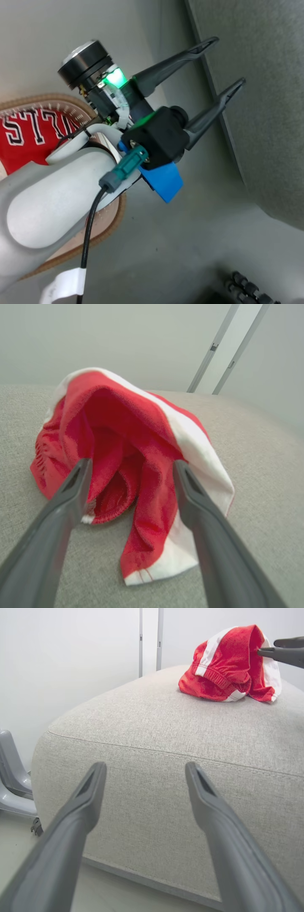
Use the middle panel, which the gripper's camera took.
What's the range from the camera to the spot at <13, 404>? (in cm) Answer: about 25.7 centimeters
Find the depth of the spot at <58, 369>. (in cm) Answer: about 61.9 centimeters
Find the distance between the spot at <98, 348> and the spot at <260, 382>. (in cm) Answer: about 76.4 centimeters
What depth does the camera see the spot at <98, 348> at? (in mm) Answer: about 666 millimeters
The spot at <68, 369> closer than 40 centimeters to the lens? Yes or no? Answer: no
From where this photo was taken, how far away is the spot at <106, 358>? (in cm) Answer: about 71.1 centimeters
